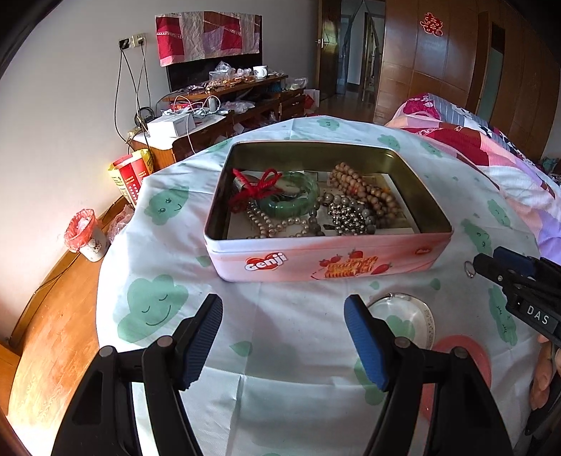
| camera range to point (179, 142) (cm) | 89.7 |
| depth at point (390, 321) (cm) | 13.9 |
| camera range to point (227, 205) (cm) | 20.4 |
